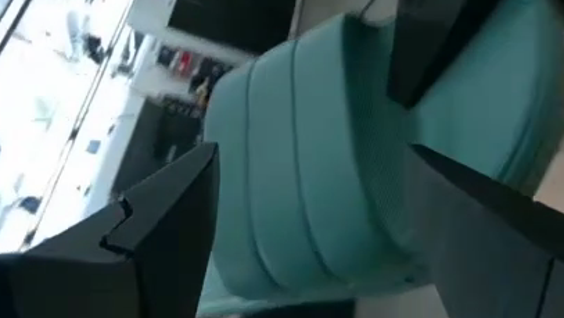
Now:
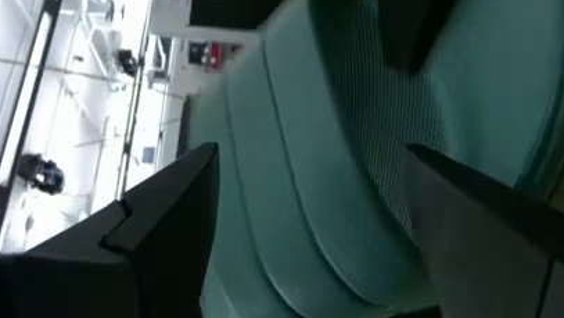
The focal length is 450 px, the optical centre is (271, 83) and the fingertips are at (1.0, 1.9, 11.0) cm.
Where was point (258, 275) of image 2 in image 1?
[249, 248]
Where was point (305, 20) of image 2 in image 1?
[335, 42]
